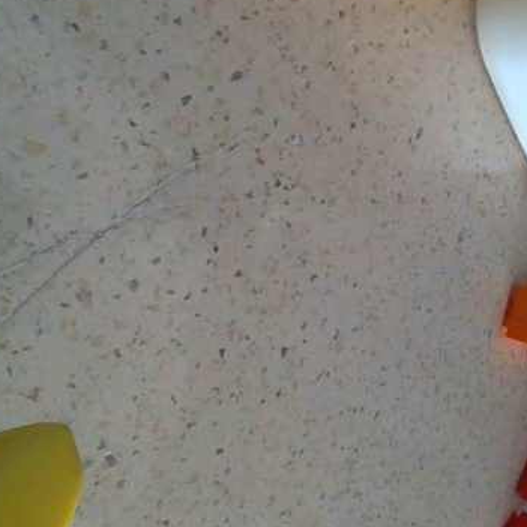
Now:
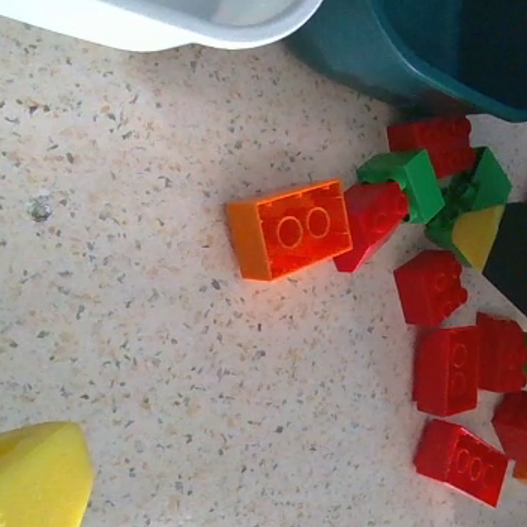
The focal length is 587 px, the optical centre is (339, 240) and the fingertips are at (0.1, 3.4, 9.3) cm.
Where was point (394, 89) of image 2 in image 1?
out of view
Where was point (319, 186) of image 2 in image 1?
out of view
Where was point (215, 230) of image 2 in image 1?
[505, 297]
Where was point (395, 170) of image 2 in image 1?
out of view
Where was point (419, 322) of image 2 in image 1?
out of view
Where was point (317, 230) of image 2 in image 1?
out of view
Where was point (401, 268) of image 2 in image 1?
out of view
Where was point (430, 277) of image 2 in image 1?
out of view
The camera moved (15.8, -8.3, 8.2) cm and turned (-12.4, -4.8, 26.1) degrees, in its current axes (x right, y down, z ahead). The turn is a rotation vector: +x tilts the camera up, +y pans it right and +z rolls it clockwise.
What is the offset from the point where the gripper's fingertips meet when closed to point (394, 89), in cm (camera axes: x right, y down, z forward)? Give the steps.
Same point in image 1: out of view, so can't triangulate
Depth ≈ 25.5 cm
Right of the camera = (x − centre x) × depth ÷ focal length = (394 − 339) × 25.5 ÷ 587 = 2.4 cm
Down from the camera = (y − centre y) × depth ÷ focal length = (89 − 240) × 25.5 ÷ 587 = -6.6 cm
Offset = (right, down, depth) − fingertips = (2.4, -6.6, 25.5) − (0.1, 3.4, 9.3) = (2.3, -10.0, 16.2) cm
Would closing now pinch that exact spot? no
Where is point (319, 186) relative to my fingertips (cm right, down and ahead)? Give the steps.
Same point in image 1: out of view, so can't triangulate
Depth ≈ 24.2 cm
Right of the camera = (x − centre x) × depth ÷ focal length = (319 − 339) × 24.2 ÷ 587 = -0.8 cm
Down from the camera = (y − centre y) × depth ÷ focal length = (186 − 240) × 24.2 ÷ 587 = -2.2 cm
Offset = (right, down, depth) − fingertips = (-0.8, -2.2, 24.2) − (0.1, 3.4, 9.3) = (-0.9, -5.6, 14.9) cm
Would closing now pinch that exact spot? no
